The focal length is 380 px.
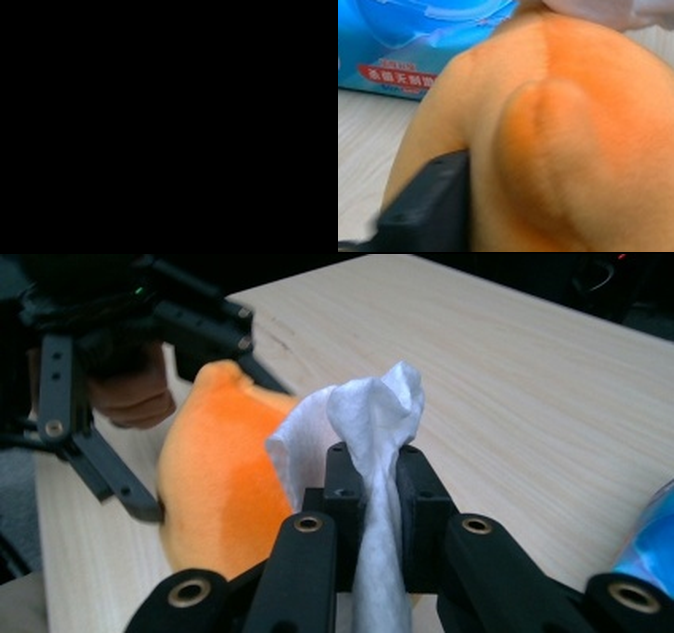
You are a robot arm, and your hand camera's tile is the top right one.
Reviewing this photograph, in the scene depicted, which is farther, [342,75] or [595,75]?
[342,75]

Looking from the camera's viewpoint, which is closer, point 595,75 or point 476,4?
point 595,75

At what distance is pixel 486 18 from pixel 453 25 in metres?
0.02

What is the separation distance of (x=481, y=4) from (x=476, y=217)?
8.81 inches

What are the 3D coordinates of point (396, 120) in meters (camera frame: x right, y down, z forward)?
(-0.074, -0.003, 0.278)

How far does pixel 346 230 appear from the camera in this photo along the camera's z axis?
0.692 ft

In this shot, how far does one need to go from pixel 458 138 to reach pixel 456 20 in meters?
0.18

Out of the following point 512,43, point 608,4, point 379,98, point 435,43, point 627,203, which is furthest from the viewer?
point 379,98

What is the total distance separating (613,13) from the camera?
4.88 inches

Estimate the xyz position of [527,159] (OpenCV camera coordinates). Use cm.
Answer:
(0.4, 0.6, 7.1)

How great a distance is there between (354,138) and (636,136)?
22.8cm

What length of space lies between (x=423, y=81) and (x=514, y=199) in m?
0.21

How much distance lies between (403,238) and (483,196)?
2.0cm

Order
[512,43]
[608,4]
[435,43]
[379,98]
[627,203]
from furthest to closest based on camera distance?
1. [379,98]
2. [435,43]
3. [608,4]
4. [512,43]
5. [627,203]

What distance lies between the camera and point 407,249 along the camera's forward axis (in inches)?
2.61

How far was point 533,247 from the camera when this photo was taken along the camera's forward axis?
0.07 meters

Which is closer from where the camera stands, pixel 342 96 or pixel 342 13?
pixel 342 13

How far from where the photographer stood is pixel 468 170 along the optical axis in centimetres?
8.7

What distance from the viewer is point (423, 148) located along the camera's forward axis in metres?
0.10

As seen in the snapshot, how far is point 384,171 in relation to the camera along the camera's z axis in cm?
24.1

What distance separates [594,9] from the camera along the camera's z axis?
0.401 feet

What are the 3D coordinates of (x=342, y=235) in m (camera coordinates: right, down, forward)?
(-0.084, 0.057, 0.209)

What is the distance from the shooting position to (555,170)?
0.07 m
